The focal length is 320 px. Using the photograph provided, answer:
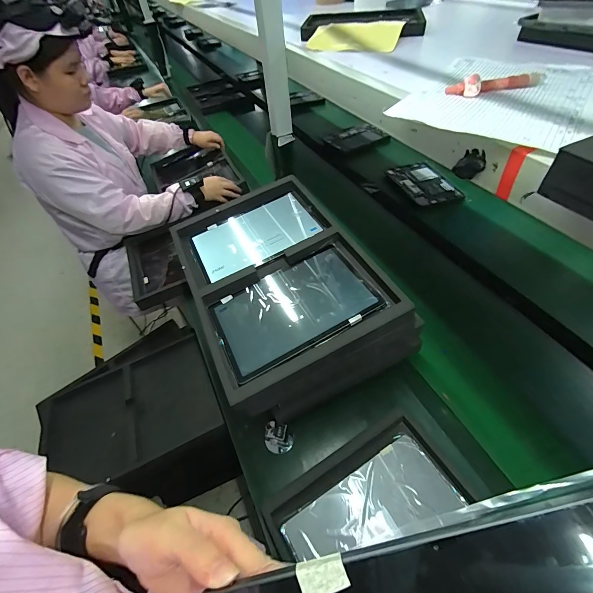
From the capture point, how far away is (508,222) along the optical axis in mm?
1029

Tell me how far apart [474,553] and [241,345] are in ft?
1.276

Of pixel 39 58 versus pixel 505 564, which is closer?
pixel 505 564

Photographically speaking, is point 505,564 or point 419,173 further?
point 419,173

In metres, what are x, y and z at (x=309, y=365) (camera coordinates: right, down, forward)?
(0.018, 0.095, 0.438)

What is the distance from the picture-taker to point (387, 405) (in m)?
0.619

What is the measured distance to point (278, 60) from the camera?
69.9 cm

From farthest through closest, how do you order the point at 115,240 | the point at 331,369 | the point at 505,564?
the point at 115,240 → the point at 331,369 → the point at 505,564

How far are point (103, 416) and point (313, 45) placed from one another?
0.967 m

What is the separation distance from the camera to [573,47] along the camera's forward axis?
526mm

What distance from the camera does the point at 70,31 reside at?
82.7 centimetres

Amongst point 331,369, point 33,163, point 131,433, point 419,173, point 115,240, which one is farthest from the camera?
point 419,173

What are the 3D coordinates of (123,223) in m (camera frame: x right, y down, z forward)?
(-0.506, -0.214, 0.927)

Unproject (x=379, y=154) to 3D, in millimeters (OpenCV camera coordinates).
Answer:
(336, -576, 1284)

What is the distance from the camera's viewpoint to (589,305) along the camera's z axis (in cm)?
94.4

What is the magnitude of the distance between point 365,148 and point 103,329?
1705mm

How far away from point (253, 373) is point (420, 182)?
0.996m

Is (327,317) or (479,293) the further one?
(479,293)

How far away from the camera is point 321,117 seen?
5.765ft

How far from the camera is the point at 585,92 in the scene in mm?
397

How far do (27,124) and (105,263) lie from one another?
44.7cm

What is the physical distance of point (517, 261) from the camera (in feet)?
3.491

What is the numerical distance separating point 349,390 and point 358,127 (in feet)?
4.157
